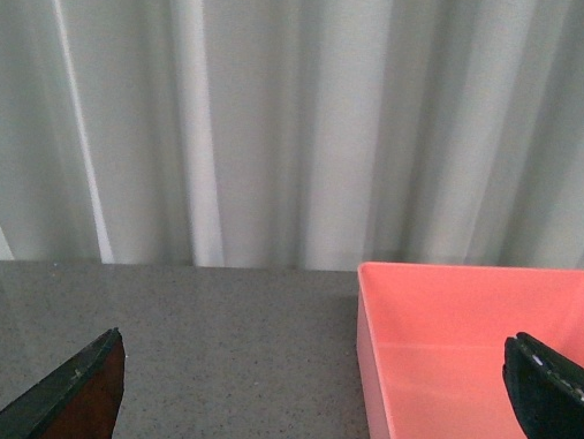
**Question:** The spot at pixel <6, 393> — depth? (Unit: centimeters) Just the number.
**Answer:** 44.6

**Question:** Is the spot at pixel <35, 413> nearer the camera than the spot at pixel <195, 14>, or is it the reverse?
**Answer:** spot at pixel <35, 413>

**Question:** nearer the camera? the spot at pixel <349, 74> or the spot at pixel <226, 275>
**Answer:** spot at pixel <349, 74>

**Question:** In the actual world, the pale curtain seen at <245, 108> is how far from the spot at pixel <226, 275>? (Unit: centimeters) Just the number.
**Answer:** 24.0

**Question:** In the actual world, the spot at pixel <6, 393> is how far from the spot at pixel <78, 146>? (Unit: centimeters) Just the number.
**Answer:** 30.7

